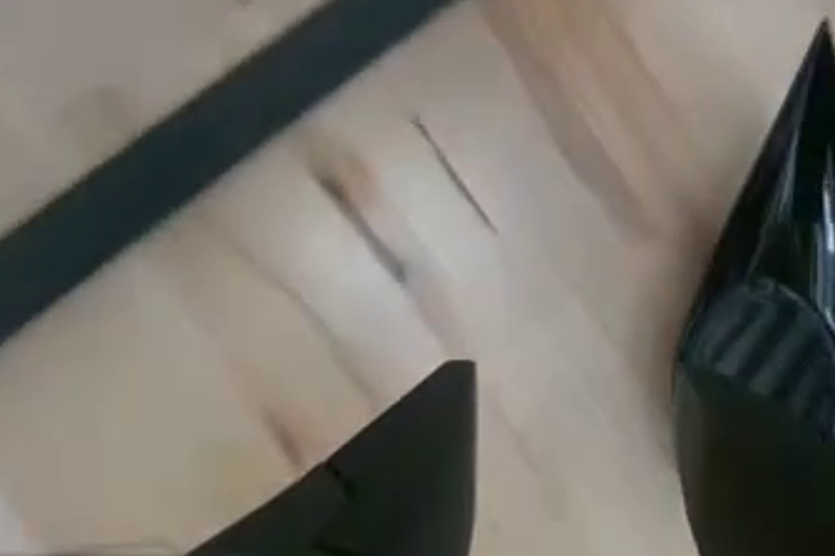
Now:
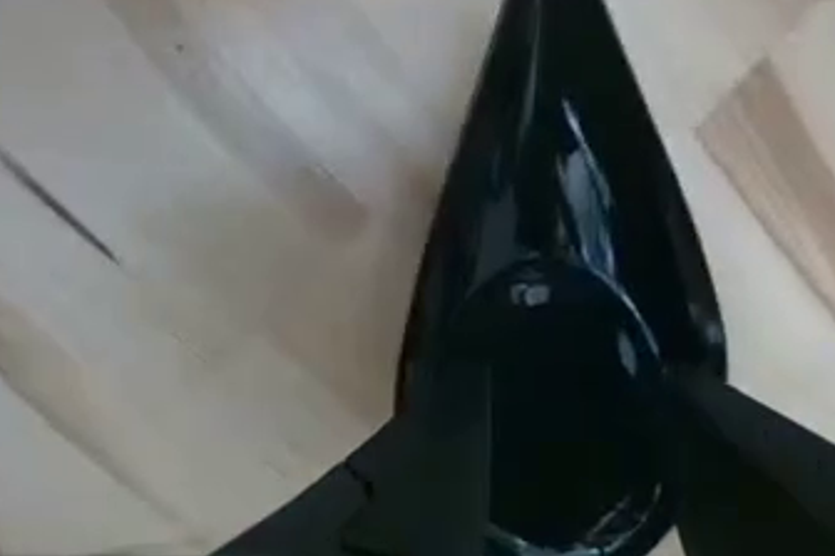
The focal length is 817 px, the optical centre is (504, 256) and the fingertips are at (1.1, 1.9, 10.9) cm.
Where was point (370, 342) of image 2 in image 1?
[645, 320]
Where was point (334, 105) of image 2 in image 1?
[648, 159]
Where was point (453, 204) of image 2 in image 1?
[728, 241]
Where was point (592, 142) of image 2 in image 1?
out of view
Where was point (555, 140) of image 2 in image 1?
[809, 213]
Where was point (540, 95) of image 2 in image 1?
[798, 179]
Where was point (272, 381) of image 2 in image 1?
[576, 331]
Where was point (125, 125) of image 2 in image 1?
[515, 146]
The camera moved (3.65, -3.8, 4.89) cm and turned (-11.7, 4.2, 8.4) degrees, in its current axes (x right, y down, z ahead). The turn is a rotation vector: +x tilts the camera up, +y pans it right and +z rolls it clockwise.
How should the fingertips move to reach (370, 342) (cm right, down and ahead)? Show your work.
Same point in image 1: (645, 320)
Lens distortion: small
With the camera's turn undone = (645, 320) rotated by (11.7, -4.2, -8.4) degrees = (580, 136)
Disparity in x = 580 − 370 = 210 px
Pixels from centre = 580 − 504 = 76 px
Depth = (focal length × move right − pixels from centre × move ahead) ÷ disparity = (817 × 3.65 − 76 × 4.89) ÷ 210 = (2982.05 − 371.64) ÷ 210 = 2610.41 ÷ 210 = 12.4 cm
Right of the camera = (x − centre x) × depth ÷ focal length = (370 − 504) × 12.4 ÷ 817 = -2.0 cm
Down from the camera = (y − centre y) × depth ÷ focal length = (342 − 256) × 12.4 ÷ 817 = 1.3 cm
Offset = (right, down, depth) − fingertips = (-2.0, 1.3, 12.4) − (1.1, 1.9, 10.9) = (-3.1, -0.6, 1.5) cm
Between the fingers? no
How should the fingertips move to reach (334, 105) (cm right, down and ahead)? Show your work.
Same point in image 1: (648, 159)
Lens distortion: small
With the camera's turn undone = (648, 159) rotated by (11.7, -4.2, -8.4) degrees = (564, -31)
Disparity in x = 564 − 334 = 230 px
Pixels from centre = 564 − 504 = 60 px
Depth = (focal length × move right − pixels from centre × move ahead) ÷ disparity = (817 × 3.65 − 60 × 4.89) ÷ 230 = (2982.05 − 293.4) ÷ 230 = 2688.65 ÷ 230 = 11.7 cm
Right of the camera = (x − centre x) × depth ÷ focal length = (334 − 504) × 11.7 ÷ 817 = -2.4 cm
Down from the camera = (y − centre y) × depth ÷ focal length = (105 − 256) × 11.7 ÷ 817 = -2.2 cm
Offset = (right, down, depth) − fingertips = (-2.4, -2.2, 11.7) − (1.1, 1.9, 10.9) = (-3.5, -4.1, 0.8) cm
Between the fingers? no
